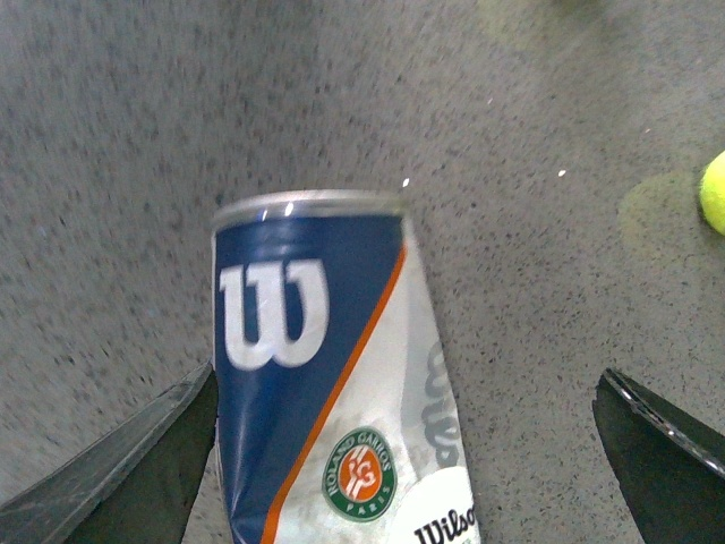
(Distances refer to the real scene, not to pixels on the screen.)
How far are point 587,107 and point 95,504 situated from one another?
289 mm

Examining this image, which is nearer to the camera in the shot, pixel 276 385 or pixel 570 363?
pixel 276 385

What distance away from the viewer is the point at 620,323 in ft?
0.78

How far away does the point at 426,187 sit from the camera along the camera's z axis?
0.21 meters

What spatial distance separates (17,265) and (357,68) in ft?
0.53

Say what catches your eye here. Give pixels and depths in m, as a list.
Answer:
- can [329, 384]: 0.131 m

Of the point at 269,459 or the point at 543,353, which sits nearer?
the point at 269,459

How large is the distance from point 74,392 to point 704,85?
15.35 inches

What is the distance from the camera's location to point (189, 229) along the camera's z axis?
0.579 feet

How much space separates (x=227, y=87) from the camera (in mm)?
191

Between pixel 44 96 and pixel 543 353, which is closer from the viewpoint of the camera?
pixel 44 96

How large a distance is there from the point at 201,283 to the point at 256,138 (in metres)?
0.07

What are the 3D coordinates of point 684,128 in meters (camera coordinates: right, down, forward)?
(0.202, -0.094, 0.281)

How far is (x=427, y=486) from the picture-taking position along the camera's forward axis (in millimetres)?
144

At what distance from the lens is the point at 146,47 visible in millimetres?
183

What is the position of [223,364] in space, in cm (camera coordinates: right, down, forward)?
(-4.0, 2.5, 12.8)

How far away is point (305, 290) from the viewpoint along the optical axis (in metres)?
0.13

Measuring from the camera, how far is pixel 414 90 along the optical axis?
0.22m
